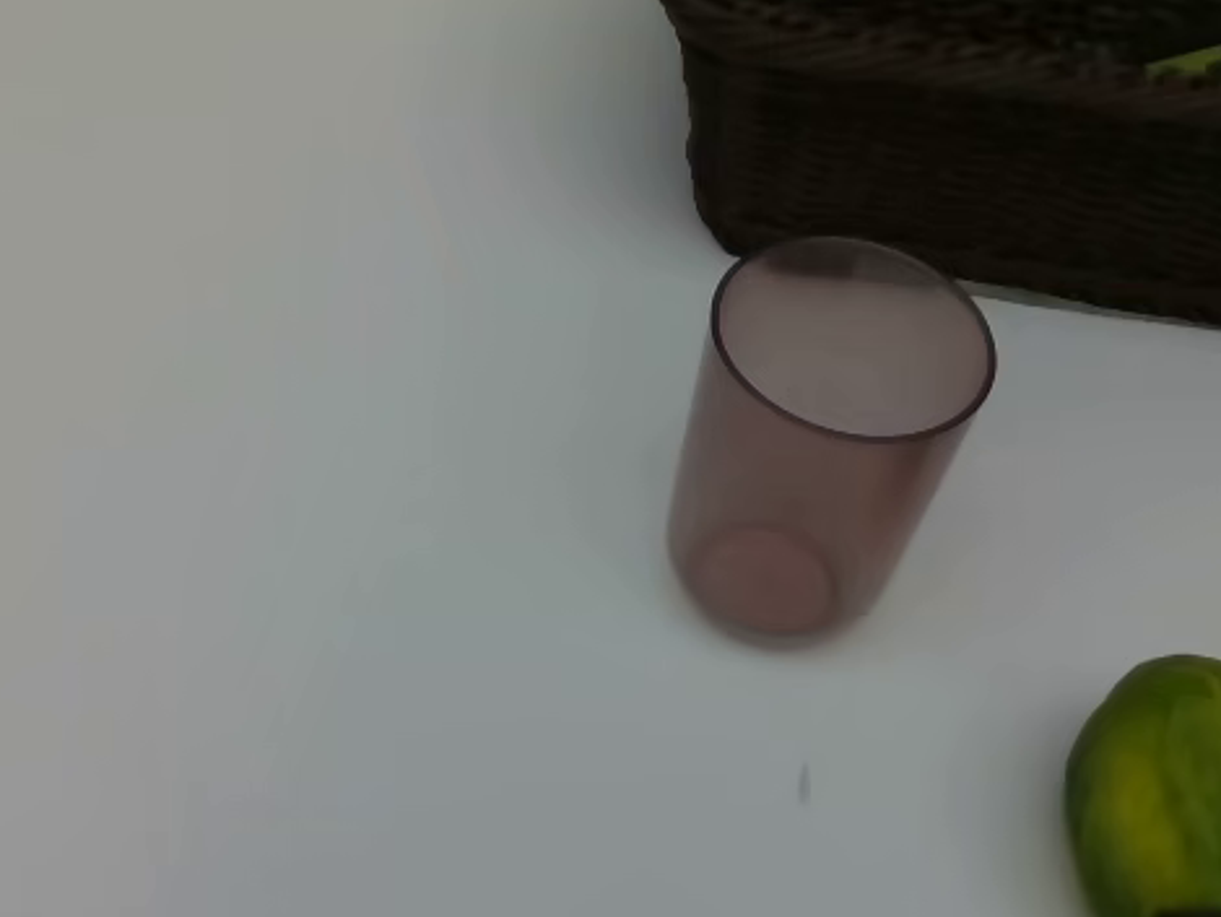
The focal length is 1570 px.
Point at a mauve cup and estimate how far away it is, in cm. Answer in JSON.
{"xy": [822, 445], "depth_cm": 35.5}
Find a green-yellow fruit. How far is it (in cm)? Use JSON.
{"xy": [1204, 796], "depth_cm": 36.0}
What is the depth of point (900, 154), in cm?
47.7
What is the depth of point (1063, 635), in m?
0.449
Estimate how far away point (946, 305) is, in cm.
38.3
